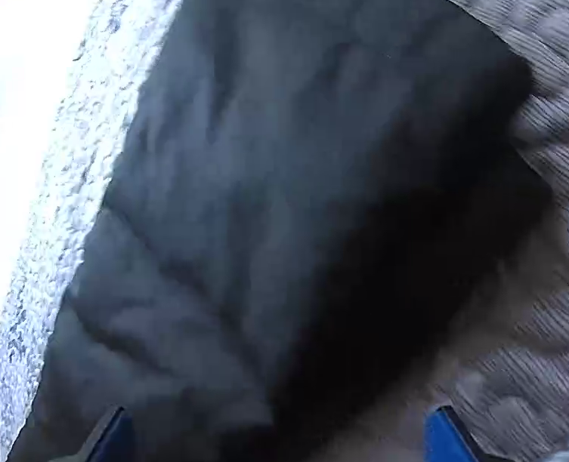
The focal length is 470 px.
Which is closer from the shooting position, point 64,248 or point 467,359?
point 467,359

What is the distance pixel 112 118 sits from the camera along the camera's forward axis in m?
0.407

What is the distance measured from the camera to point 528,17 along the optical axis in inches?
5.06

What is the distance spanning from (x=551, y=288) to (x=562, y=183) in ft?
0.101

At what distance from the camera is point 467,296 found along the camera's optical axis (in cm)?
13.9

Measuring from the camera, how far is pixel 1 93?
6.175 ft

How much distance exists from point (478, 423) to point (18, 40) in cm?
231.1

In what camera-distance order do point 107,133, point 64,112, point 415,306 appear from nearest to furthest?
1. point 415,306
2. point 107,133
3. point 64,112

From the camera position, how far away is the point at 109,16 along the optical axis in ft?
1.794

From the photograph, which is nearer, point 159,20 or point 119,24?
point 159,20

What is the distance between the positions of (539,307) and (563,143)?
0.050m

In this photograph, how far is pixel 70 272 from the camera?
0.444 m

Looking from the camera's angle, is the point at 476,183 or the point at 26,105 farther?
the point at 26,105

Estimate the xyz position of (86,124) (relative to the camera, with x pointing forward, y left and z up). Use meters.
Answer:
(0.510, 0.234, 0.133)

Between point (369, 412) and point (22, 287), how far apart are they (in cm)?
77.3

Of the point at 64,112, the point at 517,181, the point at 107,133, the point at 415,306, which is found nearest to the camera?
the point at 517,181

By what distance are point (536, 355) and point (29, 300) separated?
29.41 inches

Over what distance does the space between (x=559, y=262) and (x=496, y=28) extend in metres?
0.082

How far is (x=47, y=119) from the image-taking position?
814 millimetres

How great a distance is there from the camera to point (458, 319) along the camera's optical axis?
14.1 centimetres

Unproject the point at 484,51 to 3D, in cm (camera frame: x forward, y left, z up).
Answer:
(12.7, -6.1, 5.7)

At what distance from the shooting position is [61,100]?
718 millimetres

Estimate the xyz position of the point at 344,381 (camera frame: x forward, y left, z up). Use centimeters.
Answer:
(17.1, -2.3, -5.7)
